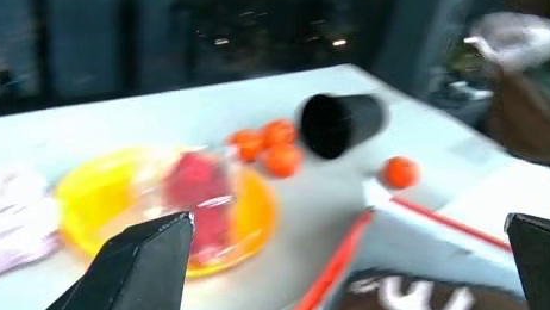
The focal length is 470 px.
**Guess how far the yellow plate at (94, 196) is from the lens. Use mm.**
415 millimetres

**Where along the depth axis is the black cup at (335, 124), counting from the camera? Use mm.**
614 millimetres

**real length of the black cup at (335, 124)? Use mm.**
110 millimetres

